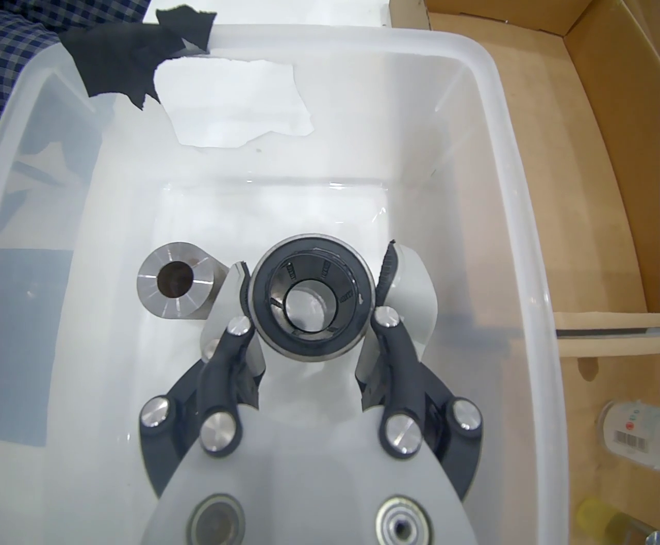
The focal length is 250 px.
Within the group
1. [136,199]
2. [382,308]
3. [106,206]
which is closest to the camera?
[382,308]

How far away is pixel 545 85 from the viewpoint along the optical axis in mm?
216

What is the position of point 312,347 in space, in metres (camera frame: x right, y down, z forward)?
(-0.003, 0.032, 0.095)

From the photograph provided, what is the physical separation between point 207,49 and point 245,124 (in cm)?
4.0

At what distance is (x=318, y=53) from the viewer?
0.099 metres

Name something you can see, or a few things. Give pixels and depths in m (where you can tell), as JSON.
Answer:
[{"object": "upright linear bearing", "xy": [355, 298]}, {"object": "clear plastic bin", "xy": [508, 205]}, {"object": "steel sleeve", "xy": [176, 281], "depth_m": 0.124}]

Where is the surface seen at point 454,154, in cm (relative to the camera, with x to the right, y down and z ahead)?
(6.1, -5.1, 11.0)

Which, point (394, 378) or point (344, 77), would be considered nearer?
point (394, 378)

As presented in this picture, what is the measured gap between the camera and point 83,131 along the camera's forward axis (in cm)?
11.9

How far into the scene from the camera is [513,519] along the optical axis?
0.225 feet

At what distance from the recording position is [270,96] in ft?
0.389

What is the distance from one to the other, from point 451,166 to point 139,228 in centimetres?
20.1

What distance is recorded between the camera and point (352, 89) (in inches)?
4.51

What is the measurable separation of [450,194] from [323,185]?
0.099 m

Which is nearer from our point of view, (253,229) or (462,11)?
(253,229)

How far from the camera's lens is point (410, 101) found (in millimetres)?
120

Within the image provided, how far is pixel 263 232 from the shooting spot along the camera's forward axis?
18.0cm

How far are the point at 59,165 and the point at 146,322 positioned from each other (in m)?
0.103
